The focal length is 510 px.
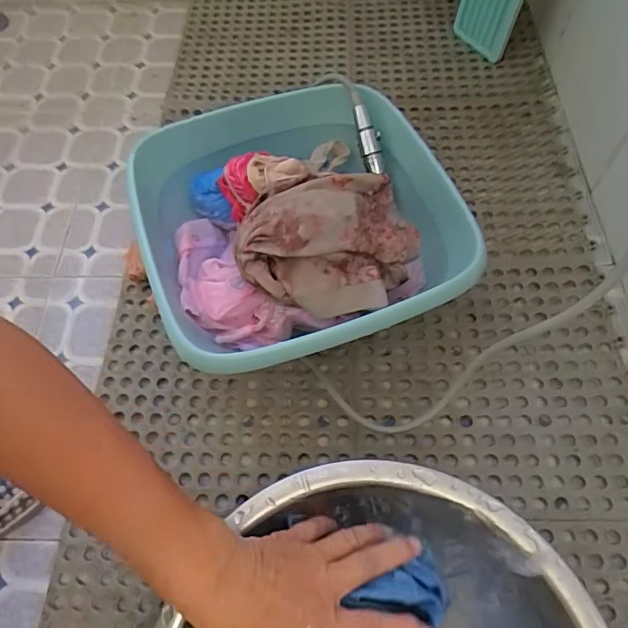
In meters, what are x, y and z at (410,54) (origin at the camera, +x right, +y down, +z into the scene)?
(0.161, -0.433, 0.848)

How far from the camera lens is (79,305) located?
629mm

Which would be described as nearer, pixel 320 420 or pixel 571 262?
pixel 320 420

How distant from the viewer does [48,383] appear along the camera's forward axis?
0.306m

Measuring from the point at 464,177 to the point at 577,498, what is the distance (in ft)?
1.394

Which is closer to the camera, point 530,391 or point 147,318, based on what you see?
point 530,391

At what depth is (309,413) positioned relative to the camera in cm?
55.0

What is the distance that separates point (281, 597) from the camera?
345mm

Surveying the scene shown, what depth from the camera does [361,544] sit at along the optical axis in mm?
397

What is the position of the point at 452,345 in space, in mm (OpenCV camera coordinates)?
(156, 35, 579)

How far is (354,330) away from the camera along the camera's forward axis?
457 millimetres

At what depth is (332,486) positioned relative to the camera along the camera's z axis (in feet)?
1.383

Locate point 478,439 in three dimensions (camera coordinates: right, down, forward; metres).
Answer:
(0.168, 0.128, 0.527)

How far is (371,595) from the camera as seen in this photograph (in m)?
0.374

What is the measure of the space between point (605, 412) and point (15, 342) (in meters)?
0.536

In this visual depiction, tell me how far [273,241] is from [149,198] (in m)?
0.249

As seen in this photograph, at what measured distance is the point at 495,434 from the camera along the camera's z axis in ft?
1.737

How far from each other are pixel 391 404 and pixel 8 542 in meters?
0.401

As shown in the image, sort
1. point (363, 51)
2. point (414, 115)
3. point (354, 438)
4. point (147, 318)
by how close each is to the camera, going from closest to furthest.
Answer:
point (354, 438)
point (147, 318)
point (414, 115)
point (363, 51)

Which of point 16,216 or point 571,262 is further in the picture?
point 16,216

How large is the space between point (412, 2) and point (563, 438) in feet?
2.622

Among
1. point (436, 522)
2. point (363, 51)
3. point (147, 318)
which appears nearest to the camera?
point (436, 522)

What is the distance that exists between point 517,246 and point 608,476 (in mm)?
282
